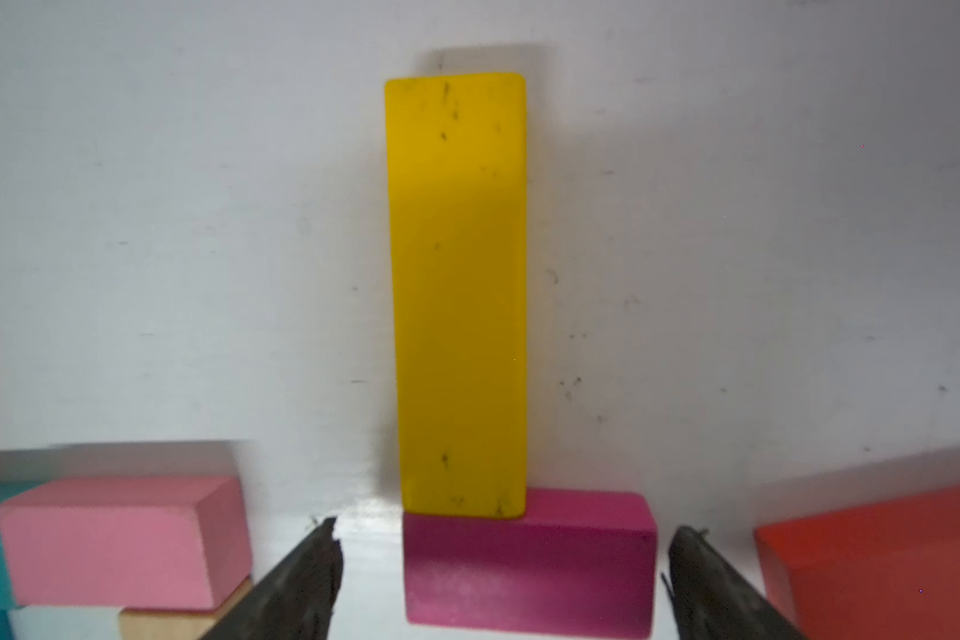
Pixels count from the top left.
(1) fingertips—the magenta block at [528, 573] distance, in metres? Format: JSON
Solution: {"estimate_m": 0.007}
